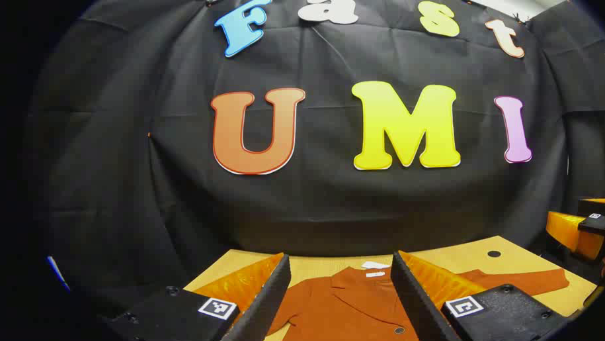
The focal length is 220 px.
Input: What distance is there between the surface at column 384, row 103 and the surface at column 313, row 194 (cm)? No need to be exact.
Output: Close to 37 centimeters.
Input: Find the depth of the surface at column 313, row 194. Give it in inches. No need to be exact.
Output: 23 inches.
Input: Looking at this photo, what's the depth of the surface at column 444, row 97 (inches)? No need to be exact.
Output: The depth is 20 inches.
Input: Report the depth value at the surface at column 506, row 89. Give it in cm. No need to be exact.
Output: That's 47 centimeters.
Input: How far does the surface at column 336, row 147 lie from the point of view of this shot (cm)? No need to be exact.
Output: It's roughly 58 centimeters from the lens.
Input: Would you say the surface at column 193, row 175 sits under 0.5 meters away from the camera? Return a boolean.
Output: False
